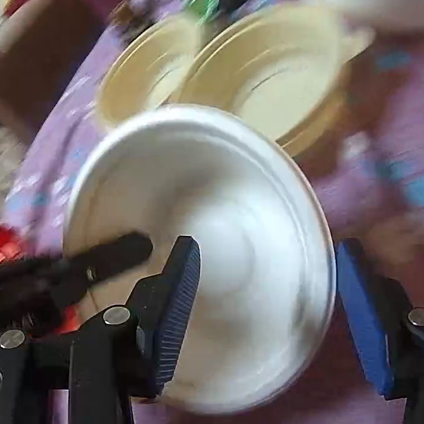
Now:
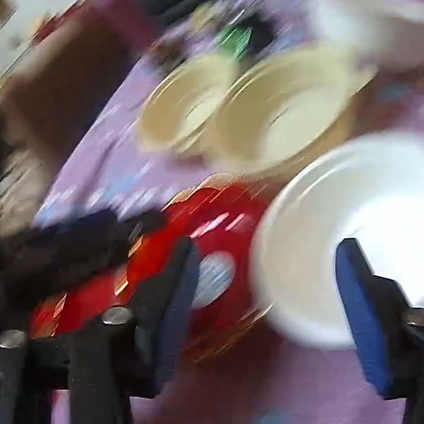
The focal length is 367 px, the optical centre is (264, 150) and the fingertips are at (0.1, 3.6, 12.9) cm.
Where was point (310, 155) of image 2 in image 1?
[301, 136]
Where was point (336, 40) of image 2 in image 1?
out of view
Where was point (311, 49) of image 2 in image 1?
[292, 8]
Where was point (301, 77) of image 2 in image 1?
[282, 40]
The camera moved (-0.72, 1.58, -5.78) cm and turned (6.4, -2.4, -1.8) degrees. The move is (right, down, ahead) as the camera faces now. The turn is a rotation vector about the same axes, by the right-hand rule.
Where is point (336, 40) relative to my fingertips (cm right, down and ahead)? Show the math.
In image 1: out of view, so can't triangulate
Depth by eye ≈ 30.5 cm
Right of the camera ≈ 6.2 cm
Down from the camera ≈ -9.6 cm
From the fingertips = (right, down, depth) − fingertips = (6.2, -9.6, 30.5) − (0.1, 3.6, 12.9) = (6.1, -13.2, 17.6) cm
If I closed now, would that point be between the fingertips? no
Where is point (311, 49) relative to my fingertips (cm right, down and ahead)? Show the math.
In image 1: (292, 8)
Lens distortion: small
With the camera's turn undone = (292, 8) rotated by (-6.4, 2.4, 1.8) degrees = (310, 54)
Parallax in y = 54 − 49 = 5 px, too small to triangulate
Depth by eye ≈ 34.6 cm
Right of the camera ≈ 4.5 cm
Down from the camera ≈ -9.8 cm
From the fingertips = (right, down, depth) − fingertips = (4.5, -9.8, 34.6) − (0.1, 3.6, 12.9) = (4.4, -13.4, 21.7) cm
If I closed now, would that point be between the fingertips? no
